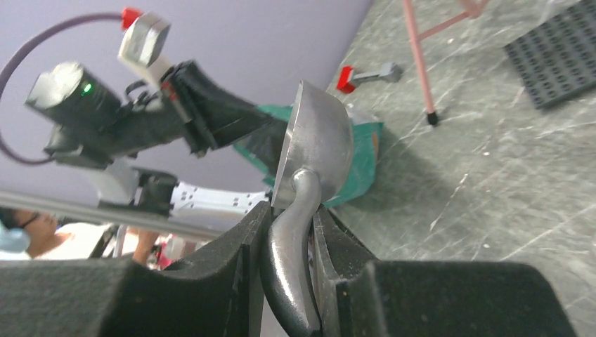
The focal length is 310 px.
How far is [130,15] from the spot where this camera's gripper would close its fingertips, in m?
0.281

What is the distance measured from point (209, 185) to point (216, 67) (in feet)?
1.117

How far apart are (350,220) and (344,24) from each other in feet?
1.866

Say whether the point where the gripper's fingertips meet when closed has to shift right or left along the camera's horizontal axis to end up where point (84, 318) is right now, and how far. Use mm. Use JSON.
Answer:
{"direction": "left", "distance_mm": 16}

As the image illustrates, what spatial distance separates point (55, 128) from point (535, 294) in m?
0.471

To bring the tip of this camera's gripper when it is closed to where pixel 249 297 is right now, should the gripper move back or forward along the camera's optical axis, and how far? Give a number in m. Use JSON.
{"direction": "back", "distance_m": 0.060}

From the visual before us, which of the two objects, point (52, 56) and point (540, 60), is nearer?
point (540, 60)

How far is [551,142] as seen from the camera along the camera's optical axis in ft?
1.353

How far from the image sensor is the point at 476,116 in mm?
508

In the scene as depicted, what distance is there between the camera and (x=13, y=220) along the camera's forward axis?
116.3cm

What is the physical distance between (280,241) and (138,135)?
314mm

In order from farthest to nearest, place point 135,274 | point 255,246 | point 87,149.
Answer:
point 87,149, point 255,246, point 135,274

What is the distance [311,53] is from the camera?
2.853 feet

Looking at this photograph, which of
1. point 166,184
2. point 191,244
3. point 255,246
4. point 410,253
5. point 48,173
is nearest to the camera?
point 255,246

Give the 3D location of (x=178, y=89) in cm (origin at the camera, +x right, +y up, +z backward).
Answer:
(-13.4, 8.3, -32.6)

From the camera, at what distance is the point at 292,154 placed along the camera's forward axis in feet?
0.518

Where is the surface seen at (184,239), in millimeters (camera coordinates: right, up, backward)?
(-379, -229, -967)

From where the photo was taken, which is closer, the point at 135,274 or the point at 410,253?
the point at 135,274

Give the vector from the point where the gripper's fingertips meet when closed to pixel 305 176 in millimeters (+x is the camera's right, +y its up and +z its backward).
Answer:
(7, 14, -4)

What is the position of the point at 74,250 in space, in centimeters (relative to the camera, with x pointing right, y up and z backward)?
(-98.9, -36.0, -130.5)

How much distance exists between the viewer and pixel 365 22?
843 mm

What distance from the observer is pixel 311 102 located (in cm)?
17.3

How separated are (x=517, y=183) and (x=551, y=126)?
89mm

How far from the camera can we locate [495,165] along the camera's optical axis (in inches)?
18.11

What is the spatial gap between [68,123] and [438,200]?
526 mm

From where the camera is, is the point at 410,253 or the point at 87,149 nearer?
the point at 87,149

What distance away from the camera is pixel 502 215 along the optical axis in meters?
0.432
